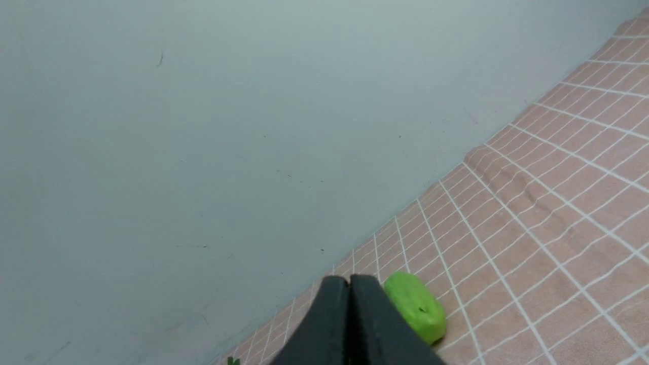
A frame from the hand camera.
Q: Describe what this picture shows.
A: A tilted view from a gripper camera shows dark gripper fingers near a rounded green object on a brownish-pink tiled surface, with a plain pale grey area behind.
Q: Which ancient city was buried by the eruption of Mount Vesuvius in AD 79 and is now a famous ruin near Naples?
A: Pompeii
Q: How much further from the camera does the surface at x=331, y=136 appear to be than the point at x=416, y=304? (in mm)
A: 183 mm
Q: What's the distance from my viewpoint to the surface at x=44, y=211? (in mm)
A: 609 mm
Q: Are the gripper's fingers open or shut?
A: The fingers look closed or almost closed, with only a thin gap between them at most.
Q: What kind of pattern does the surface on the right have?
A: It has a grid of pale lines over a brownish-pink, tile-like surface.
